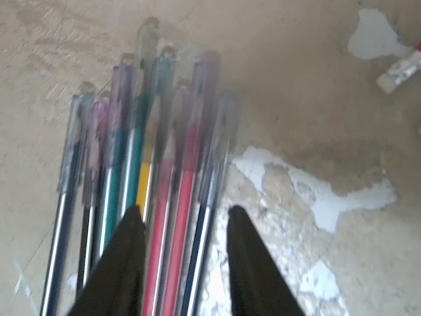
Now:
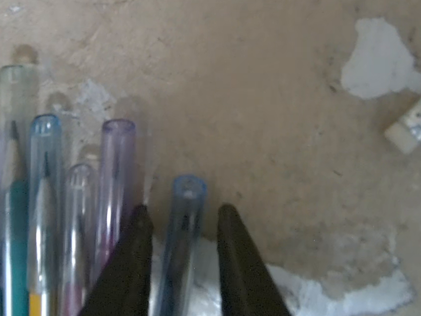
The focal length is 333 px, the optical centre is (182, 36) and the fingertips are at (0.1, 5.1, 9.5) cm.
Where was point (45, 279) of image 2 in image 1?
[152, 156]
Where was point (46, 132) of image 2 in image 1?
[162, 66]
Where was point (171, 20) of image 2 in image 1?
[240, 5]
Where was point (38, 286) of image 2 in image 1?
[148, 159]
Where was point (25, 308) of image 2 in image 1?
[138, 173]
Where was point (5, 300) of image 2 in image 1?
[126, 168]
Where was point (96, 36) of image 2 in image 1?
[193, 13]
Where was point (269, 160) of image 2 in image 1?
[298, 96]
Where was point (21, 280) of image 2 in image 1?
[138, 155]
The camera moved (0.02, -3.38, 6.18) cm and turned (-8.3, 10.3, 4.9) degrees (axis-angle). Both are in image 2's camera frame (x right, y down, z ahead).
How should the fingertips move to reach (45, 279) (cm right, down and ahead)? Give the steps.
Match in image 1: (152, 156)
Lens distortion: small
With the camera's turn undone = (152, 156) rotated by (8.3, -10.3, -4.9) degrees = (101, 111)
Parallax in y = 111 - 279 = -168 px
Pixels from centre = 111 - 36 = 75 px
Depth = (focal length · move down - pixels from centre · move ahead) / parallax = (333 · (-3.38) - 75 · 6.18) / (-168) = (-1125.54 - 463.5) / (-168) = -1589.04 / (-168) = 9.5 cm
Right of the camera ≈ -3.9 cm
Down from the camera ≈ 6.4 cm
Offset = (right, down, depth) - fingertips = (-3.9, 6.4, 9.5) - (0.1, 5.1, 9.5) = (-4.0, 1.3, 0.0) cm
Is that point where the fingertips would close? maybe
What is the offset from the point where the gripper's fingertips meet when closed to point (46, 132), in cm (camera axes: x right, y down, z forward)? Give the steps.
Match in image 1: (162, 66)
Lens distortion: small
With the camera's turn undone = (162, 66) rotated by (8.3, -10.3, -4.9) degrees = (101, 22)
Parallax in y = 22 - 132 = -110 px
Pixels from centre = 22 - 36 = -14 px
Depth = (focal length · move down - pixels from centre · move ahead) / parallax = (333 · (-3.38) - (-14) · 6.18) / (-110) = (-1125.54 - (-86.52)) / (-110) = -1039.02 / (-110) = 9.4 cm
Right of the camera ≈ -3.9 cm
Down from the camera ≈ 2.5 cm
Offset = (right, down, depth) - fingertips = (-3.9, 2.5, 9.4) - (0.1, 5.1, 9.5) = (-4.0, -2.6, -0.1) cm
Is that point where the fingertips would close? no
